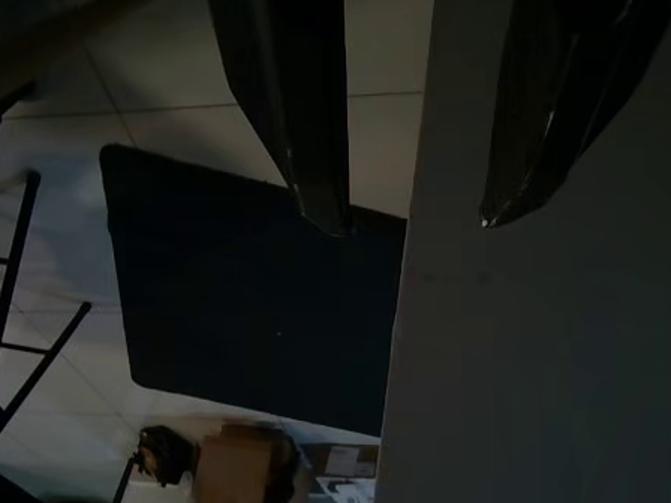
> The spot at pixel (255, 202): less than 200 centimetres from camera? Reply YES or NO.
YES
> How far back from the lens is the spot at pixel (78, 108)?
It's roughly 97 centimetres from the lens.
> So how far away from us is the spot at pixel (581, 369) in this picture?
The camera is 22 centimetres from the spot at pixel (581, 369).
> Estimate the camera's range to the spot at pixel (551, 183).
It's about 9 centimetres away.
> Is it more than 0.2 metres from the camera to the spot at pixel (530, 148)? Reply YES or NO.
NO
